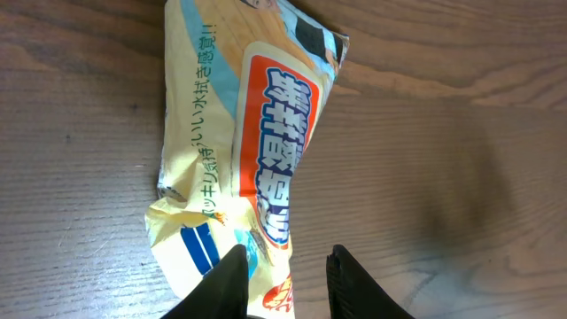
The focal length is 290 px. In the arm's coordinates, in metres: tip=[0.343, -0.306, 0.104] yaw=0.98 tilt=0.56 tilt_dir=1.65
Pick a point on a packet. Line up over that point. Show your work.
Packet: pixel (254, 57)
Spot straight below the gripper: (245, 224)
Offset right in the picture ≈ 0.008 m
Offset up in the picture ≈ 0.075 m
Picture right, in the arm's axes = (cos(yaw), sin(yaw)) = (cos(0.98), sin(0.98)) = (0.557, 0.830)
Picture up, in the arm's axes = (-sin(yaw), cos(yaw)) = (-0.830, 0.557)
Move = offset right × picture right + offset up × picture up = 0.008 × (0.557, 0.830) + 0.075 × (-0.830, 0.557) = (-0.058, 0.048) m
Target = tip + move = (0.343, -0.306) + (-0.058, 0.048) = (0.285, -0.258) m
Distance to move = √((-0.058)² + 0.048²) = 0.075 m
Lined up already (within 0.02 m)? 0.075 ≥ 0.02, so no
